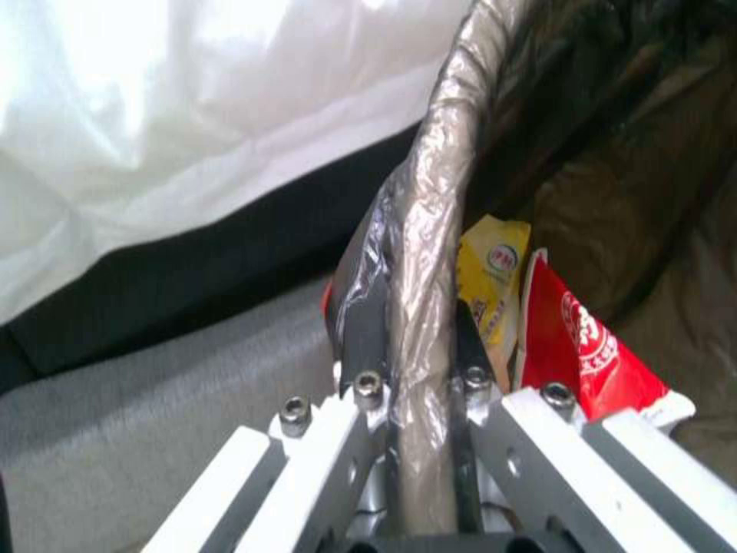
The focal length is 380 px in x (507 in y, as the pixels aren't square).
Q1. Tell me whether point 134,441 is closer to the camera than point 156,273.
A1. No

Q2. Checking: how far is point 22,147 from point 57,230 in metres? No need to be exact.
A2. Approx. 0.05 m

Q3. Is point 22,147 more in the foreground than point 57,230?
A3. Yes

Q4. Which has the larger depth value, point 79,369 or point 295,51?
A4. Point 79,369

Q5. Please give distance of point 38,317 from point 156,273. Measure in metres. No need to be exact.
A5. Approx. 0.08 m

Q6. How far do you reckon point 134,441 is from point 79,369 in metres? No need to be exact.
A6. Approx. 0.07 m

Q7. How far away from the viewer does point 38,317 sit in metres? No need to be exact.
A7. Approx. 0.27 m

